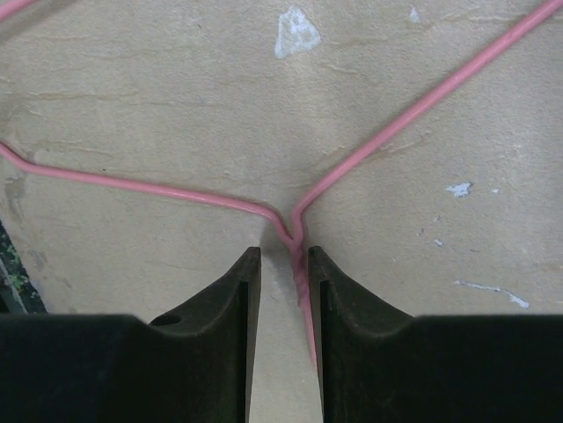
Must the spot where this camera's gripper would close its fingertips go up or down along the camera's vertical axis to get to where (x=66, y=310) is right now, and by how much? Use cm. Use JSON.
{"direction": "down", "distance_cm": 3.9}

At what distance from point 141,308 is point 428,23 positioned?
184 millimetres

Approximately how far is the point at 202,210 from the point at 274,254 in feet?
0.127

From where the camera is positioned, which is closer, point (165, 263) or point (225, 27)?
point (225, 27)

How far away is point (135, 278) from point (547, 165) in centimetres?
18.9

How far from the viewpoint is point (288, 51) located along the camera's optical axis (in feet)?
0.426

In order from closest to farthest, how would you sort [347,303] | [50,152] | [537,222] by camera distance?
[347,303], [537,222], [50,152]

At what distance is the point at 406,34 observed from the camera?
120 millimetres

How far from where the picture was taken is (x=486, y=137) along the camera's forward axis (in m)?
0.125

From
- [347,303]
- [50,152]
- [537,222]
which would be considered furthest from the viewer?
[50,152]

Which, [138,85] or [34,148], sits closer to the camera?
[138,85]

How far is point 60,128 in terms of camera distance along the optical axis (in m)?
0.161

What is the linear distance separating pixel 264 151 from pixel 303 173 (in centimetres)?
1.8

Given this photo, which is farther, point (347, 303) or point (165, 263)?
point (165, 263)

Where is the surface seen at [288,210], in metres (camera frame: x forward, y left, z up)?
(0.150, 0.000, 0.003)

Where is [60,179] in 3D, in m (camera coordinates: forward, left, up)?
(0.169, 0.113, 0.018)

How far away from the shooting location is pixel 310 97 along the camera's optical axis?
13.3 cm

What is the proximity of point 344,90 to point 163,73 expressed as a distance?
0.075 meters

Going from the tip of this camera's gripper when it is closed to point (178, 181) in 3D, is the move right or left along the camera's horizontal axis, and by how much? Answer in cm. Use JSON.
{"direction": "left", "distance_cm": 4.8}

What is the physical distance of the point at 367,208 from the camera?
142mm

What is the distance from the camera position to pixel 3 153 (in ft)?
0.563

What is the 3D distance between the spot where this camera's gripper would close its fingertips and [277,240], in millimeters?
8

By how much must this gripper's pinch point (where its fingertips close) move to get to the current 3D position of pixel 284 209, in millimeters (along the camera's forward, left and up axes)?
(0, 0, 19)

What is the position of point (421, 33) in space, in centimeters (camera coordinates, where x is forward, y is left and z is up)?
(11.9, -4.7, 6.3)

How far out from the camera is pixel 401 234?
0.467ft

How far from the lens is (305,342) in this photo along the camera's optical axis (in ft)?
0.553

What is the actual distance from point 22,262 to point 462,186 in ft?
0.748
